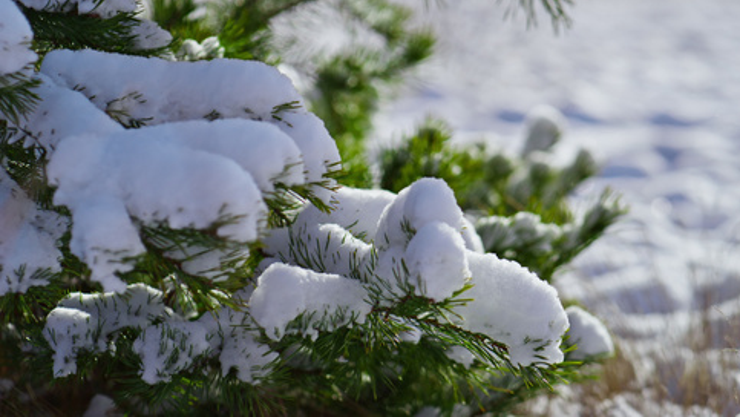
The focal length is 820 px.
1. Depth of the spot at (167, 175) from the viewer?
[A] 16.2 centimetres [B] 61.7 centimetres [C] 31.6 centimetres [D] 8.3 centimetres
[B]
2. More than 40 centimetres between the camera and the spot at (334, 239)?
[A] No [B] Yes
[B]
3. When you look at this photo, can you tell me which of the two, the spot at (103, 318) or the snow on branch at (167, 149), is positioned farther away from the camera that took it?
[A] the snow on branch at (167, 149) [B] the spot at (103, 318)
[B]
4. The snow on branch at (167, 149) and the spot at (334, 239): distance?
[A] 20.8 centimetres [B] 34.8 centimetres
[A]
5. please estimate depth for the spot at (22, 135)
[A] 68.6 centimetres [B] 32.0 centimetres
[A]
